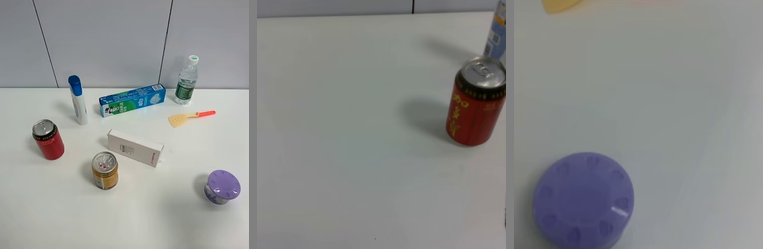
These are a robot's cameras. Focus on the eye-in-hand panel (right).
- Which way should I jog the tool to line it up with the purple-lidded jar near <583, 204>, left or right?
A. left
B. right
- A
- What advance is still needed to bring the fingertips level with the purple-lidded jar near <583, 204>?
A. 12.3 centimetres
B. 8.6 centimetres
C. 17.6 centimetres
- C
